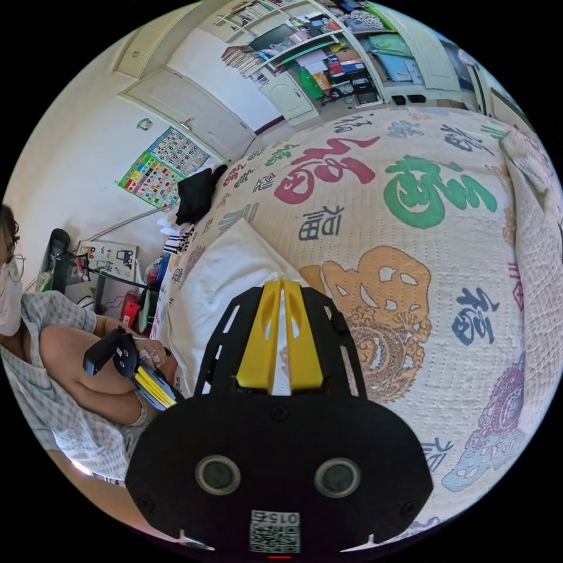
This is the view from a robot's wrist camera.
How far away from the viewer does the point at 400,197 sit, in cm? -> 18.6
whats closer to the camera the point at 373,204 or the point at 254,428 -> point at 254,428
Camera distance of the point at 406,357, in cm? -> 13.8
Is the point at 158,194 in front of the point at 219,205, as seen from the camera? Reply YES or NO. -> NO
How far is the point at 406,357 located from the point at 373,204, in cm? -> 21.3
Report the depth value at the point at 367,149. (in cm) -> 24.4
